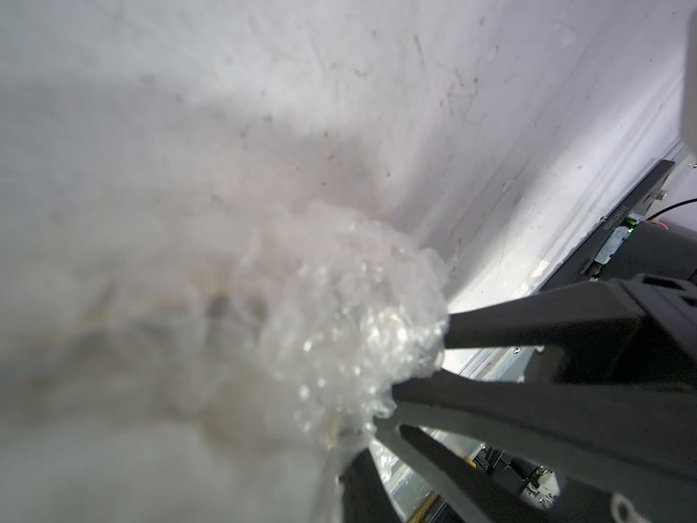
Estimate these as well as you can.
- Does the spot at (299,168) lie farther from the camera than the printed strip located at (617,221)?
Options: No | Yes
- No
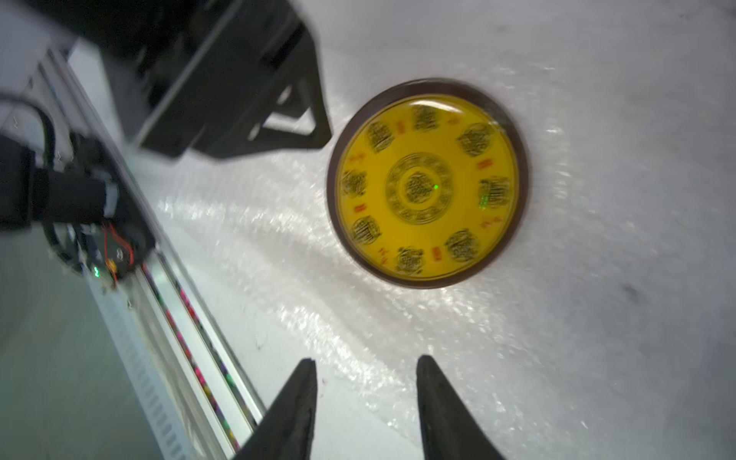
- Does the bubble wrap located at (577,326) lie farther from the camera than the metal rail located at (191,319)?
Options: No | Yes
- No
